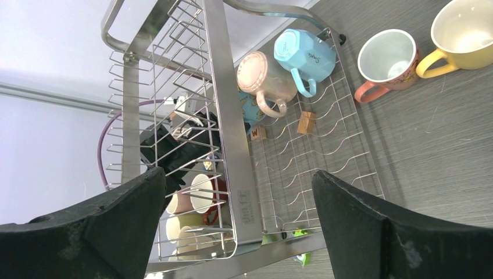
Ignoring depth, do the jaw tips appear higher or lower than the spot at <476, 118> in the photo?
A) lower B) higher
A) lower
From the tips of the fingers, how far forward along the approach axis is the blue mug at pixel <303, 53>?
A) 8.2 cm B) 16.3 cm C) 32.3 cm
C) 32.3 cm
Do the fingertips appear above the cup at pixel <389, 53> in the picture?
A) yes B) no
B) no
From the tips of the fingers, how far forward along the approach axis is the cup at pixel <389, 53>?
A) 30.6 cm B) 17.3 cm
A) 30.6 cm
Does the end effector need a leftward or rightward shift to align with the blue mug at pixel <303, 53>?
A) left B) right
B) right
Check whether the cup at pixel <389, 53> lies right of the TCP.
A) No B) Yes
B) Yes
